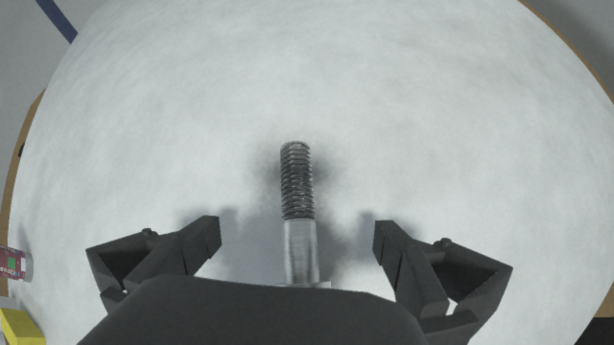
<question>Compute the x-y correction (end-effector frame, no approach) needed to point the gripper at the bolt at pixel [298, 218]. Answer in a sentence.</question>
<answer>Along its own axes, the gripper should go toward the bolt at pixel [298, 218] by 1 millimetre right and 4 millimetres up.</answer>
<question>The gripper tips — how far from the surface at [458, 81]? Answer in a sentence.</question>
<answer>The distance from the fingertips to the surface at [458, 81] is 199 millimetres.</answer>
<question>The gripper needs to line up with the surface at [213, 170]; what side-to-side move does that take? Answer in a sentence.</question>
<answer>Lining my fingers up with the surface at [213, 170] takes a sideways move of 68 millimetres left.</answer>
<question>In its own camera frame, must the tool tip rise or drop to point straight at the surface at [400, 63]? Answer in a sentence.</question>
<answer>In the wrist camera image, pointing straight at the surface at [400, 63] requires the gripper to move up.</answer>
<question>Give the vertical distance between the gripper's pointing direction and the surface at [213, 170] in the hand-mounted camera view. Answer in a sentence.</question>
<answer>Relative to where the jaws point in the wrist view, the surface at [213, 170] is 23 millimetres up.</answer>
<question>Which way is the surface at [400, 63] from the fingertips, left or right, and how far? Answer in a sentence.</question>
<answer>The horizontal offset in the image from the tool tip to the surface at [400, 63] is 89 millimetres right.</answer>
